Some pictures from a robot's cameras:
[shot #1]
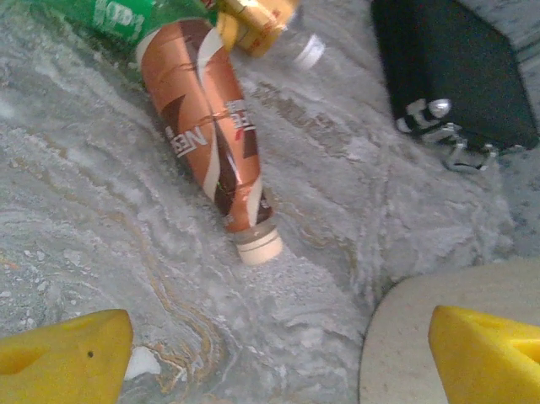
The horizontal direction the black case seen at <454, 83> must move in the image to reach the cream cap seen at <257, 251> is left.
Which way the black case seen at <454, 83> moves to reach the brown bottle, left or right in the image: left.
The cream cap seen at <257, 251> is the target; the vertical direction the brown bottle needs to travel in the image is down.
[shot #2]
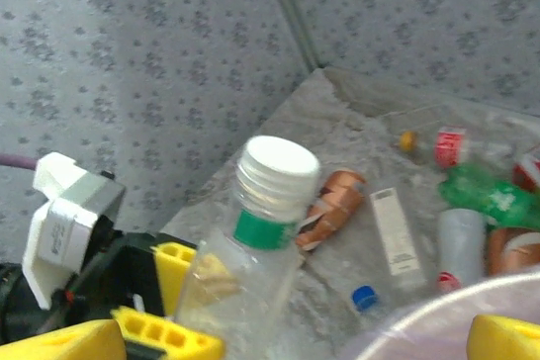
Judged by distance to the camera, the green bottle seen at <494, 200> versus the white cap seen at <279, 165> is farther.
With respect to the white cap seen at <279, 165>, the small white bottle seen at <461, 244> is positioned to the right in the frame.
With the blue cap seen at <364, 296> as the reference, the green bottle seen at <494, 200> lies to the right in the picture.
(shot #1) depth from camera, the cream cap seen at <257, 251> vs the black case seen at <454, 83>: closer
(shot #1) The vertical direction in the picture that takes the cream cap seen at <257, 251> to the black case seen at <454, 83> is up.
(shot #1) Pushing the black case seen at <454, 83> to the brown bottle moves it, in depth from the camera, closer
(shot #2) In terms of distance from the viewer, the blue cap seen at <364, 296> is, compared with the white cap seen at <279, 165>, farther.
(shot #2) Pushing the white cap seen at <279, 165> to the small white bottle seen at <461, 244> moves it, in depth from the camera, farther
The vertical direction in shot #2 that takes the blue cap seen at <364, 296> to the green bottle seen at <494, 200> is up.
